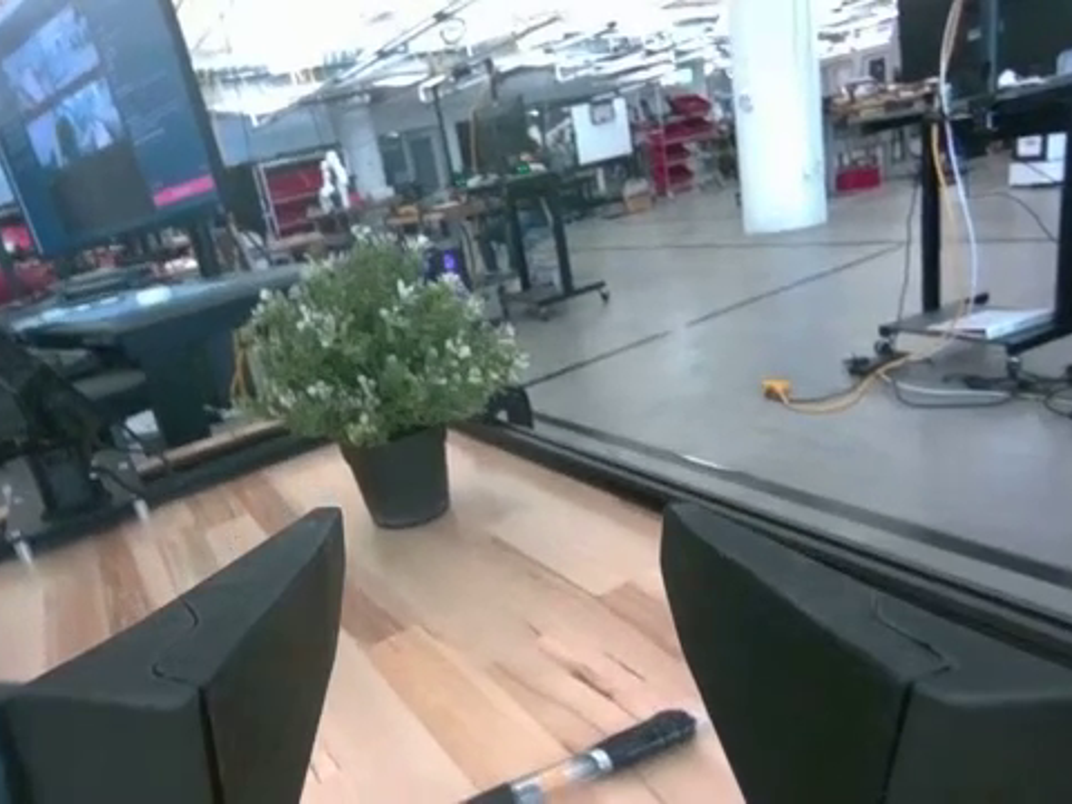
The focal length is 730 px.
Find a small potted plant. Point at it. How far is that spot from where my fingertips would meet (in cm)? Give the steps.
Where the fingertips would meet: pixel (502, 528), depth ~ 10.9 cm
Small potted plant: pixel (383, 360), depth ~ 50.1 cm
Forward = object depth - fingertip depth = 50.1 - 10.9 = 39.2 cm
Right of the fingertips ~ -4.5 cm
Down from the fingertips ~ -4.9 cm
Distance = sqrt(forward**2 + right**2 + down**2) = sqrt(39.2**2 + (-4.5)**2 + (-4.9)**2) = 39.8 cm
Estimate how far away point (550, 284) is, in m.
5.188
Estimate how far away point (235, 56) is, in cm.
461.2
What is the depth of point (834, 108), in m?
4.850
